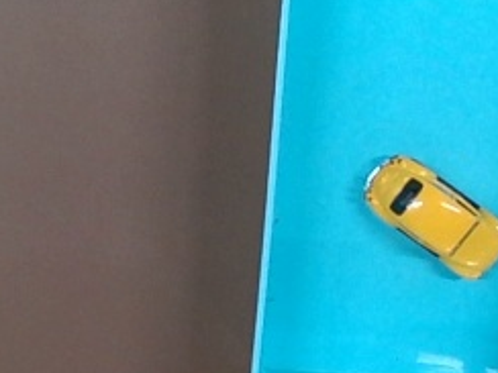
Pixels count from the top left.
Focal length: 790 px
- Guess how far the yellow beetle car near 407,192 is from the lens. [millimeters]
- 528 millimeters
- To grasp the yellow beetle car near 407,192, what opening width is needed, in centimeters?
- 4.6 centimeters
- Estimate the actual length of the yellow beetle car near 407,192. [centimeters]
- 10.4 centimeters
